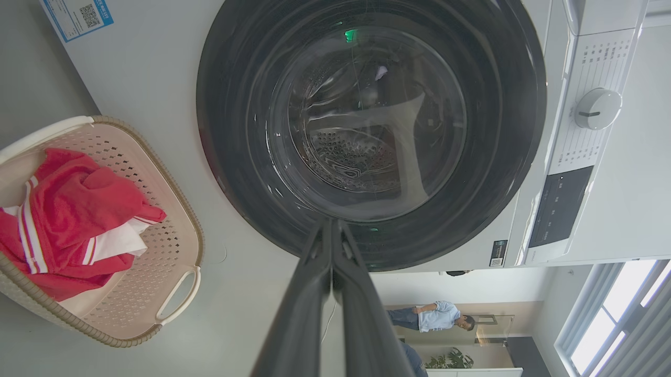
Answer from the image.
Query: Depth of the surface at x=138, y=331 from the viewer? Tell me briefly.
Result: The surface at x=138, y=331 lies at roughly 300mm from the camera.
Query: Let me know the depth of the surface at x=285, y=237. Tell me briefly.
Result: The surface at x=285, y=237 is at a depth of 390mm.
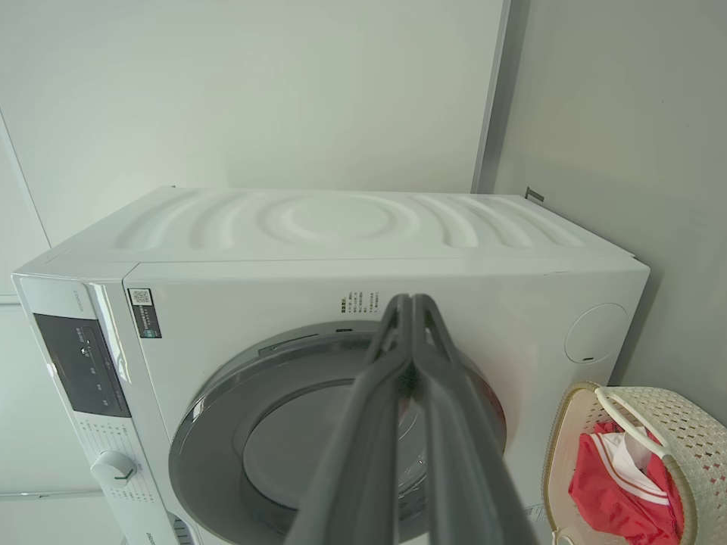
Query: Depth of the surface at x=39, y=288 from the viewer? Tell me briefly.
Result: The surface at x=39, y=288 lies at roughly 329mm from the camera.
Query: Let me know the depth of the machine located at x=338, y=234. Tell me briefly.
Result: The machine located at x=338, y=234 is at a depth of 407mm.
